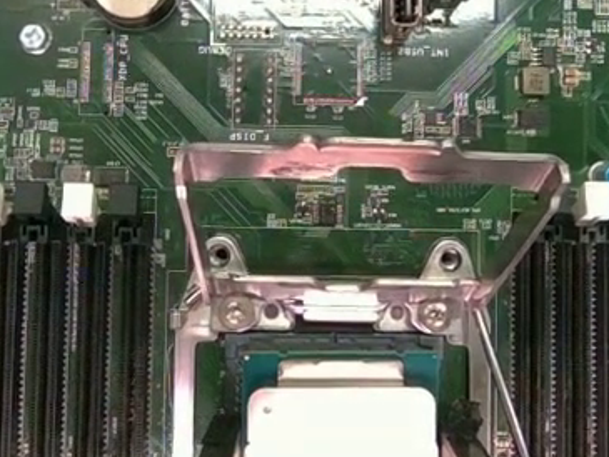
how far away is the spot at 471,247 from the camera in this shot Answer: Roughly 6.5 in
what is distance of the spot at 361,366 to the camera Answer: Roughly 6.1 in
For this image, determine the depth of the spot at 596,147. Answer: Roughly 6.5 in
